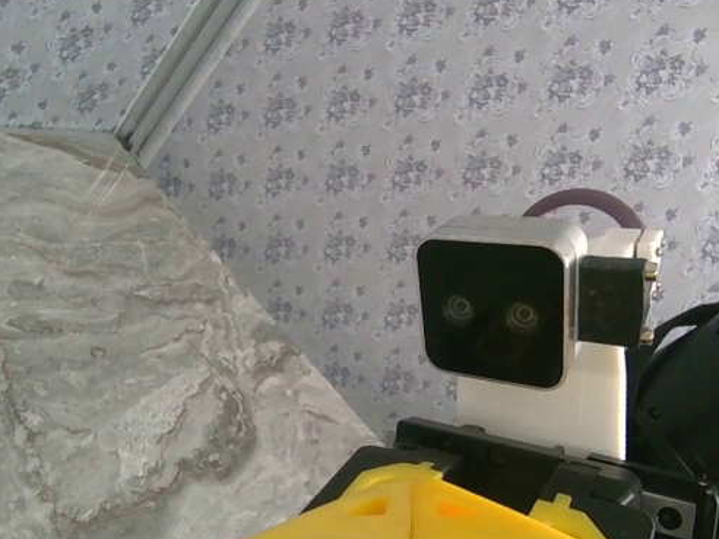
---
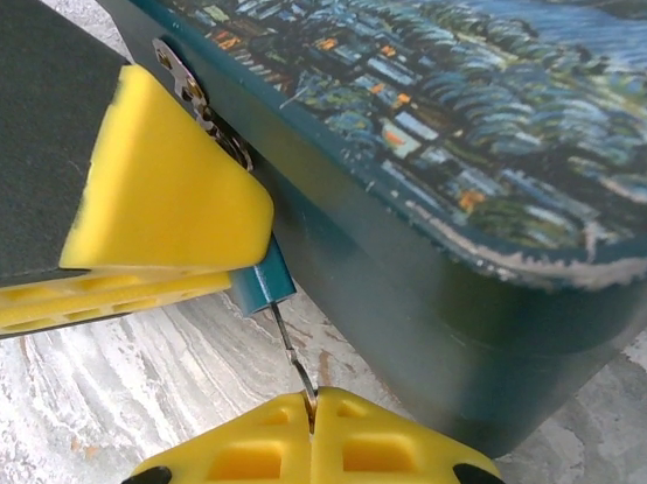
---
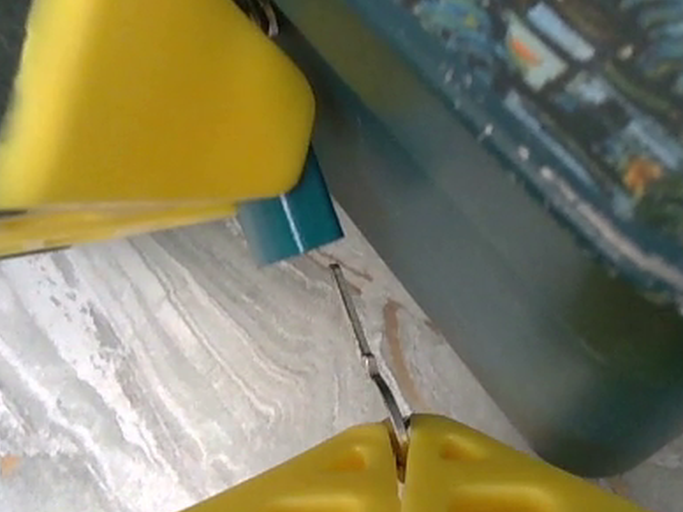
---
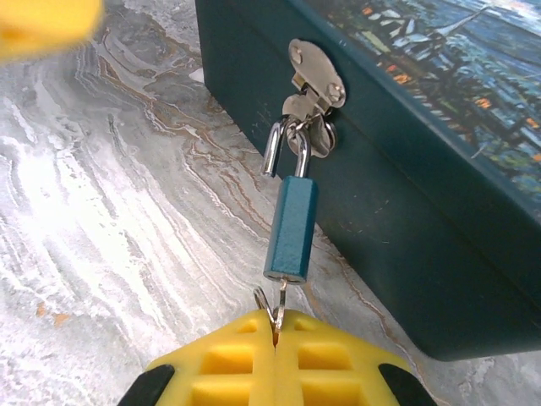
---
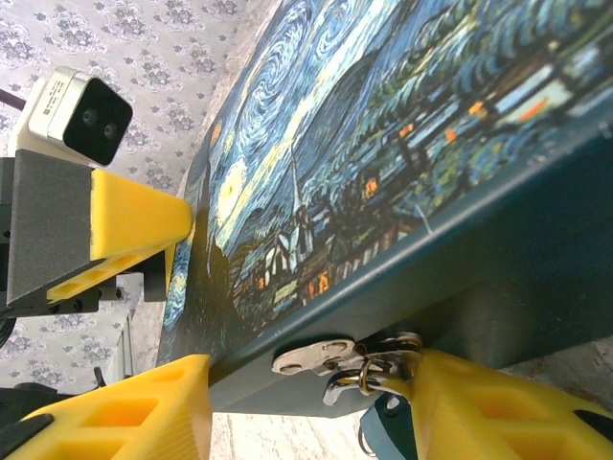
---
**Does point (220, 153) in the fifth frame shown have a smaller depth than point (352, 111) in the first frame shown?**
Yes

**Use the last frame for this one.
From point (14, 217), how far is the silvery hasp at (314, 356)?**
About 12.9 cm

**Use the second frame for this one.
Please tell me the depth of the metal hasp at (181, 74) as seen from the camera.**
About 9.7 cm

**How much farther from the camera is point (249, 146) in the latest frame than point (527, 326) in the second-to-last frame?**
5.1 cm

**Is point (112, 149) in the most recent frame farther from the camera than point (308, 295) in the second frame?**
Yes

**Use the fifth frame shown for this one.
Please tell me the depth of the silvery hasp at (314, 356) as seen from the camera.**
About 7.2 cm

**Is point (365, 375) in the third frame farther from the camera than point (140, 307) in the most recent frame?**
No

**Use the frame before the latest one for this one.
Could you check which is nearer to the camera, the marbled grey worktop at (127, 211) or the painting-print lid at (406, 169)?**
The painting-print lid

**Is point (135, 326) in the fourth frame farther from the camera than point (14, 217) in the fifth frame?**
No

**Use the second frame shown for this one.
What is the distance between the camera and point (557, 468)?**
About 11.8 cm

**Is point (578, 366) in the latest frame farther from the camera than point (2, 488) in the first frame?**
No

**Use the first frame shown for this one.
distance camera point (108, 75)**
About 70.5 cm

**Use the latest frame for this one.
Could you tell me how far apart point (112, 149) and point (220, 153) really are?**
About 12.1 cm

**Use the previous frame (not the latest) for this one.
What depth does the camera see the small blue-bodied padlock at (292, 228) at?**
About 8.0 cm

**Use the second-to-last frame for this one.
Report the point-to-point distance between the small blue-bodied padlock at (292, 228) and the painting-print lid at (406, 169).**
About 3.0 cm

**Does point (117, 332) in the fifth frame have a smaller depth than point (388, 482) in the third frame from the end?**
No

